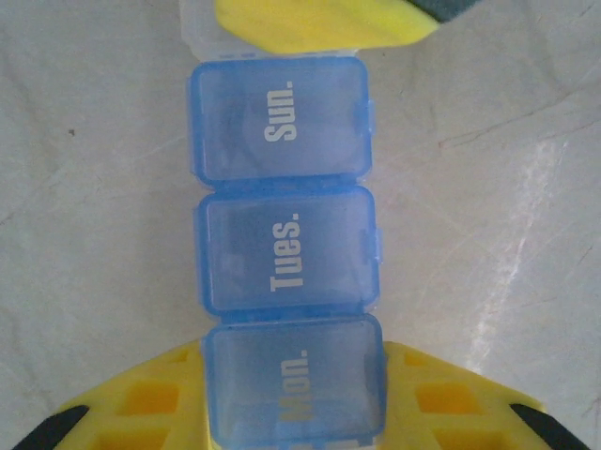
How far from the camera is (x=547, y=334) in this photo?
11.0cm

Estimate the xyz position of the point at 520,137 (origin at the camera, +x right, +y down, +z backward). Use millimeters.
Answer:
(67, -26, -108)

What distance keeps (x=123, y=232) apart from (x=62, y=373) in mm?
42

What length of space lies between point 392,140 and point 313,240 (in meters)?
0.04

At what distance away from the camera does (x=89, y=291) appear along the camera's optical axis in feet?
0.33

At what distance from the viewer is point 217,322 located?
10.2cm

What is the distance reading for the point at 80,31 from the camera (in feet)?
0.32

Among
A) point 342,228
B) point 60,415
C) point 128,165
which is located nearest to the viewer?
point 60,415

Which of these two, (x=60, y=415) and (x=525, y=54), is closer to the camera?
(x=60, y=415)

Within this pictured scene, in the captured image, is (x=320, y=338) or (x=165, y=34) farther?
(x=165, y=34)

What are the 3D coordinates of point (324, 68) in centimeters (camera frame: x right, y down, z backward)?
(0.6, -3.4, -8.0)

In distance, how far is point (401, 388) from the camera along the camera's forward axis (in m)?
0.07

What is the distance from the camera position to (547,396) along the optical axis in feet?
0.36

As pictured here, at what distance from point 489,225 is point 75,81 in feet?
0.40

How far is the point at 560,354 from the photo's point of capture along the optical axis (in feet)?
0.36

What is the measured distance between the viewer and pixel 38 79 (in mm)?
97

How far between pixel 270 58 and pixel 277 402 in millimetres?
74

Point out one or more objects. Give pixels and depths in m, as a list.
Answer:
- box (282, 253): 0.079 m
